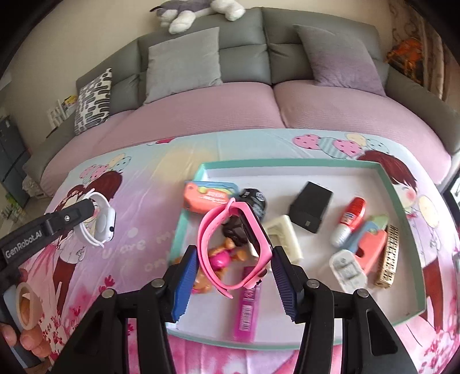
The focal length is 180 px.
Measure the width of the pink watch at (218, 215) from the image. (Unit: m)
0.049m
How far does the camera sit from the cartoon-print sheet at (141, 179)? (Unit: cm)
That's 30.9cm.
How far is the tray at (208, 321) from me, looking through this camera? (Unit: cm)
About 15.1cm.
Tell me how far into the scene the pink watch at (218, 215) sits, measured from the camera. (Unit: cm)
12.7cm, roughly.
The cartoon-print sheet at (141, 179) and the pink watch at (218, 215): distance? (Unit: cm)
Roughly 25.3cm.
